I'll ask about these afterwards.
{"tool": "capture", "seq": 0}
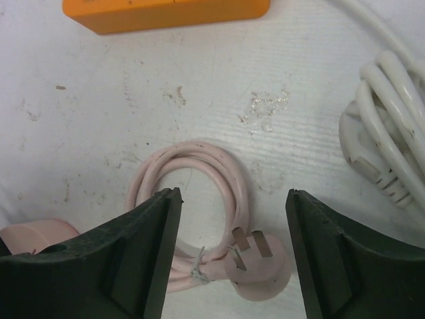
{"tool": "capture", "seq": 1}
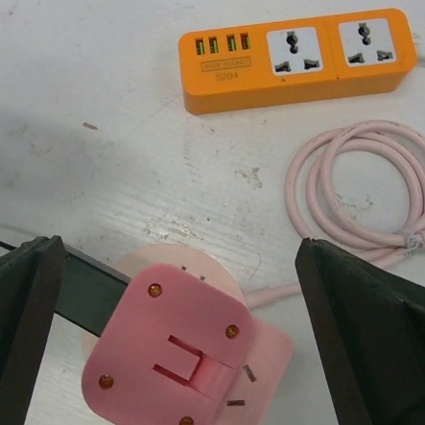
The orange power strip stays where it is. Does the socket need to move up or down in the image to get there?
Up.
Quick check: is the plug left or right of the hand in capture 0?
Right.
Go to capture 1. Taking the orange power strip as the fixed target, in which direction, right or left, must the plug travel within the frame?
Right.
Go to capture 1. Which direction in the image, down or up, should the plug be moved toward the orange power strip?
Up.
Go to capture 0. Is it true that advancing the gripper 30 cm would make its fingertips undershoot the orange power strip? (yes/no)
No.
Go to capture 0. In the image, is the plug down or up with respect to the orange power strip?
Down.
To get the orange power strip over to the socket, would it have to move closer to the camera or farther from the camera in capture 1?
Closer.
